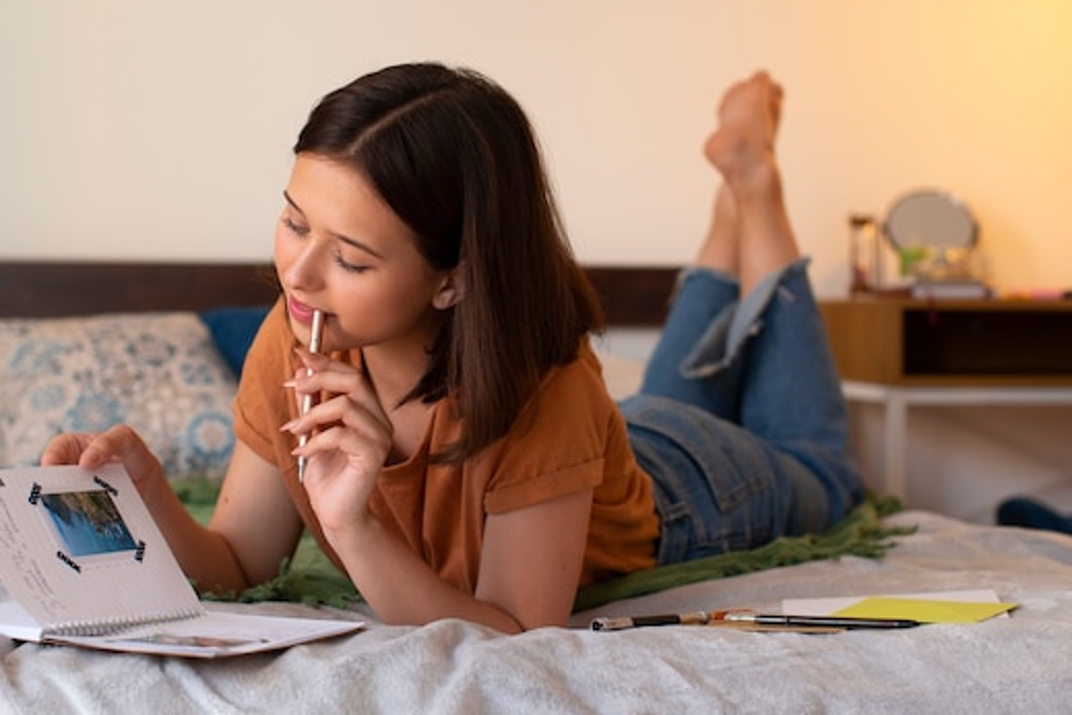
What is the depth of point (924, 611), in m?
1.333
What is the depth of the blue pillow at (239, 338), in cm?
285.2
